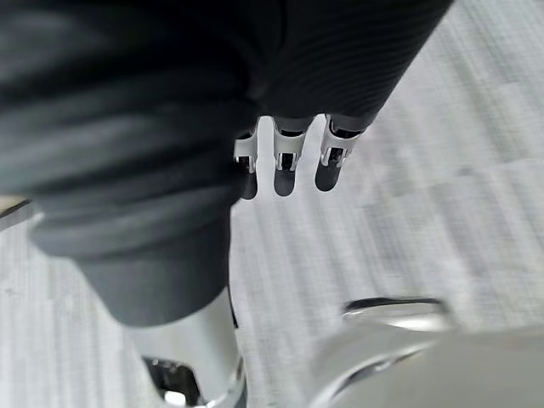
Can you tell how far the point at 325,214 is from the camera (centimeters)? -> 56.6
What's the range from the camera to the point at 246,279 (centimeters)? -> 61.6
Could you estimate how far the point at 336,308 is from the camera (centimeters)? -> 52.7
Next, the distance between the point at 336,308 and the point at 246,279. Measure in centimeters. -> 21.2
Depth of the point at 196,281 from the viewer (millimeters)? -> 67
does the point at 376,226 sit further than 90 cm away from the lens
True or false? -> false
